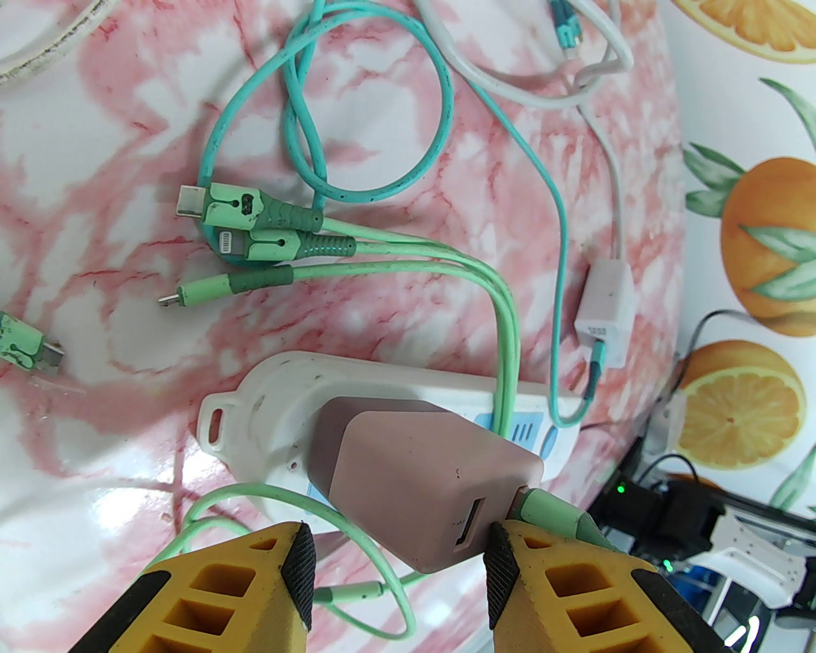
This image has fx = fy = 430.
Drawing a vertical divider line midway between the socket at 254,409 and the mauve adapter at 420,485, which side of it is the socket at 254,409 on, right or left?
Left

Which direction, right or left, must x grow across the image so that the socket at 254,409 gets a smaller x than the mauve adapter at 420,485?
Right

